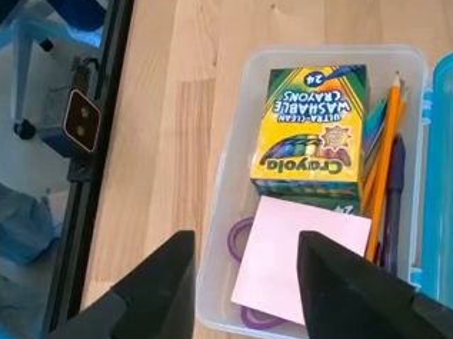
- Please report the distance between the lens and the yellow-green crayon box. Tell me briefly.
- The depth is 12.5 in.
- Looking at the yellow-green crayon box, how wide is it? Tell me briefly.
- That'd be about 2.8 in.
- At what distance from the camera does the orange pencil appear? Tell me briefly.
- Approximately 12.7 in.
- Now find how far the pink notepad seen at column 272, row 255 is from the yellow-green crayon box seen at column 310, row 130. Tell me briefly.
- Close to 3.5 in.
